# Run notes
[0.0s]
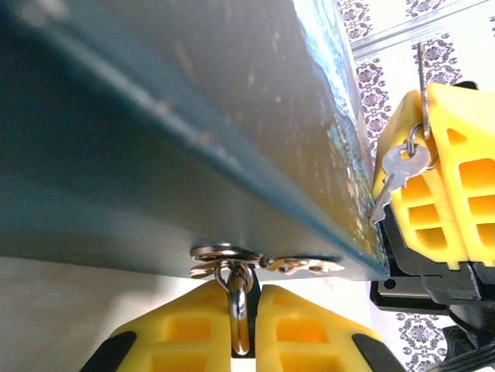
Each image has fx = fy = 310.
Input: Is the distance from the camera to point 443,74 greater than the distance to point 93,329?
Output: yes
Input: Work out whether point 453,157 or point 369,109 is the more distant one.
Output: point 369,109
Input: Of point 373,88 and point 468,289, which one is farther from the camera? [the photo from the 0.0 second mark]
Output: point 373,88
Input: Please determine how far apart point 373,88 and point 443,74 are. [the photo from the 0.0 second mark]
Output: 0.131 m
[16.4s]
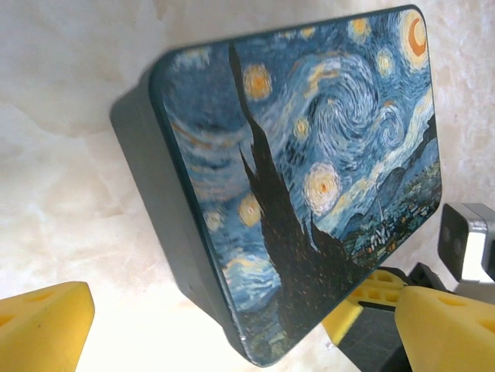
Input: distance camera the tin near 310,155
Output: 0.130 m
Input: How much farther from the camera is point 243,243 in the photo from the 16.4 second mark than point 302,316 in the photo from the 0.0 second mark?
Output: 0.043 m
